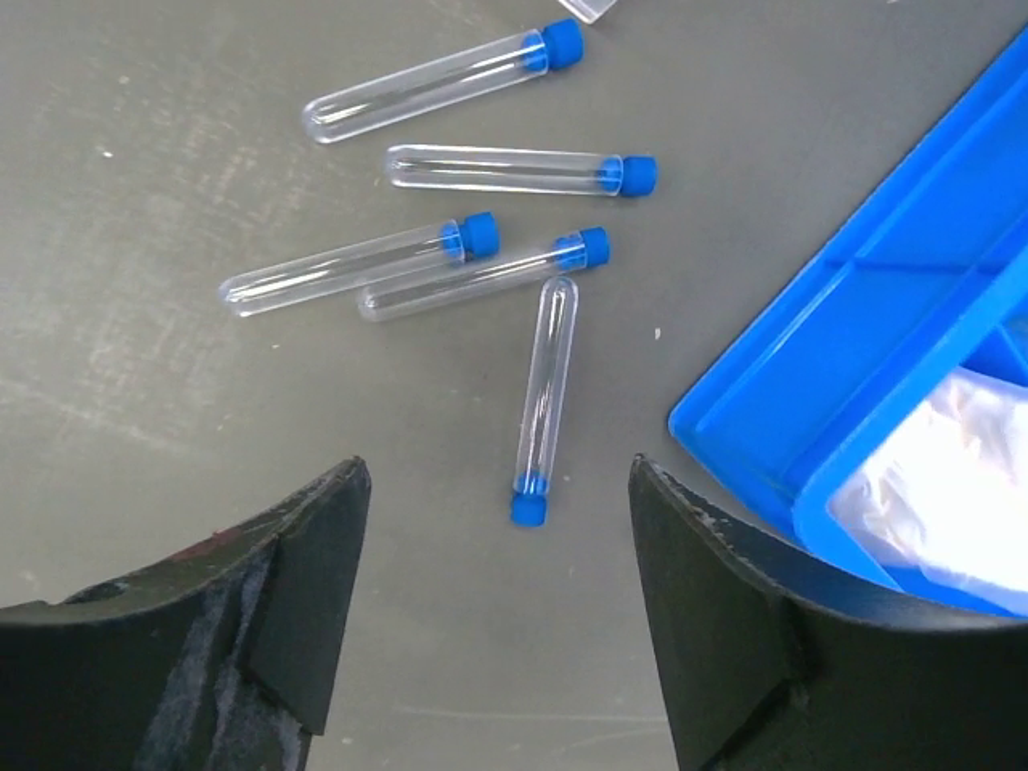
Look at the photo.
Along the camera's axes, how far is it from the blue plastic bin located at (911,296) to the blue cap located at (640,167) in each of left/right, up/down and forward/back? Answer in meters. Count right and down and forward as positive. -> (-0.077, -0.045, 0.020)
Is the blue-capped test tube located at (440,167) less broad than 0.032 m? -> yes
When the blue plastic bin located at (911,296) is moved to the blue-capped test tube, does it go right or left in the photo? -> left
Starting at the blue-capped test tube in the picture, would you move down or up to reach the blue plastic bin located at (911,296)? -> down
